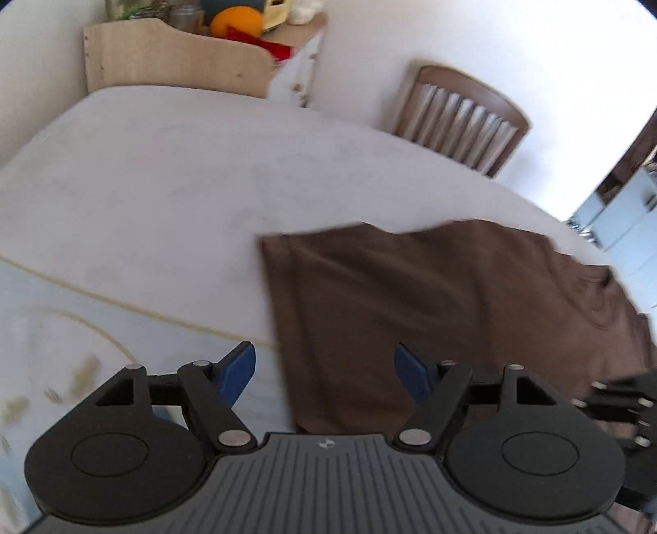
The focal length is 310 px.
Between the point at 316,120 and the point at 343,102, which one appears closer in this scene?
the point at 316,120

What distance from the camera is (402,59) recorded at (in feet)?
2.314

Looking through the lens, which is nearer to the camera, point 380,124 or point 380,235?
point 380,235

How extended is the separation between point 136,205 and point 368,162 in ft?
0.766

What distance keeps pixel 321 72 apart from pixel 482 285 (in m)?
0.799

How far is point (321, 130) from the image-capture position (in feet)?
1.088

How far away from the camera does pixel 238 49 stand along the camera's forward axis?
29.3 centimetres

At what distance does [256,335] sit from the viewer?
0.183 meters

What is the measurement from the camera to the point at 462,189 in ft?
1.122

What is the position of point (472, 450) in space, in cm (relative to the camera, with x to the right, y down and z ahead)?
(3.0, 3.7, 5.3)

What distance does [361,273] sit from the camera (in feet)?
0.746

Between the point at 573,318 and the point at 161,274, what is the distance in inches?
15.87

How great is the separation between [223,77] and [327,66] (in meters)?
0.559

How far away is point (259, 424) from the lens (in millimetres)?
154

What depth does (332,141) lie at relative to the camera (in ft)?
1.058

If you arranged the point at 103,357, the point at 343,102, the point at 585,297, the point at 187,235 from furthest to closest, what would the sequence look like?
the point at 343,102 → the point at 585,297 → the point at 187,235 → the point at 103,357

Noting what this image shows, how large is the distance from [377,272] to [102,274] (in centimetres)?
20.1

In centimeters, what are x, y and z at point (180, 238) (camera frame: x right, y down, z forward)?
(-10.8, -2.7, 20.6)

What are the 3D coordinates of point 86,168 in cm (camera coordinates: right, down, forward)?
(-23.4, -10.3, 21.7)

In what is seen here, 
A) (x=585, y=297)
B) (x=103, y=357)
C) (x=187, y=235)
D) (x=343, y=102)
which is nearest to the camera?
(x=103, y=357)

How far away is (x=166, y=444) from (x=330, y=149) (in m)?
0.312

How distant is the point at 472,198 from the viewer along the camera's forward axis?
338 mm

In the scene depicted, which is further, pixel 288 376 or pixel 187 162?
pixel 187 162
